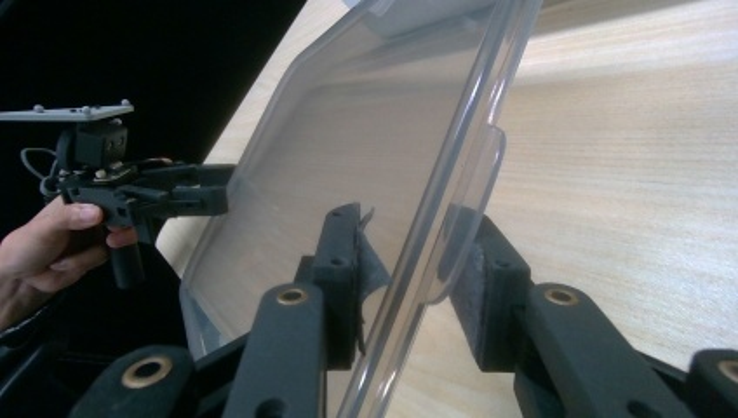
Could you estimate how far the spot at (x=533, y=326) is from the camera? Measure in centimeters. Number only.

6.6

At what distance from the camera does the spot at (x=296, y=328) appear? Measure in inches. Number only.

2.5

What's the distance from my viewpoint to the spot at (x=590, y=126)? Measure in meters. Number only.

0.144

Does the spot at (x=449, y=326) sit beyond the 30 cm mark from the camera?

no

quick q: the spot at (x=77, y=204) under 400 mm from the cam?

yes

